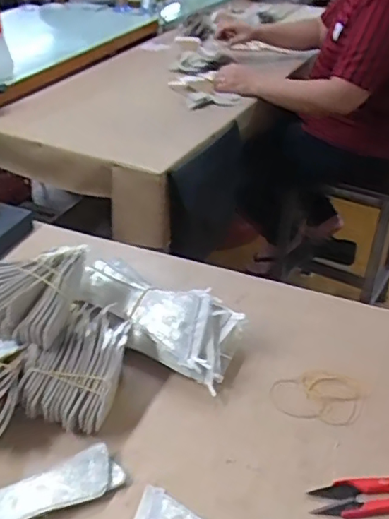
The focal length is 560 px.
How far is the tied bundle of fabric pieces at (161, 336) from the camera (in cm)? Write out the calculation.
Edge pixels: (84, 268), (234, 355)
True size ≈ 17.8 cm
Apparent size = √((234 - 84)² + (355 - 268)²) = 173 px
Distance = focal length · true size / apparent size = 560 · 17.8 / 173 = 57.6 cm
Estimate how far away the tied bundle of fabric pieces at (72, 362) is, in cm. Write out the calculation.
Edge pixels: (89, 303), (62, 427)
True size ≈ 12.0 cm
Apparent size = √((89 - 62)² + (427 - 303)²) = 127 px
Distance = focal length · true size / apparent size = 560 · 12.0 / 127 = 52.9 cm
